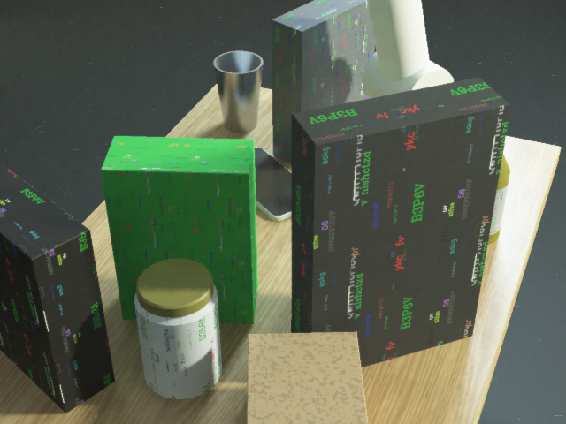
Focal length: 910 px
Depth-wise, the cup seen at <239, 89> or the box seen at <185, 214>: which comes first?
the box
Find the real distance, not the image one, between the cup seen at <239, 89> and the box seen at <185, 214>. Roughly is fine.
about 41 cm
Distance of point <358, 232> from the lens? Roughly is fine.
about 86 cm
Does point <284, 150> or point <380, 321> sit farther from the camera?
point <284, 150>
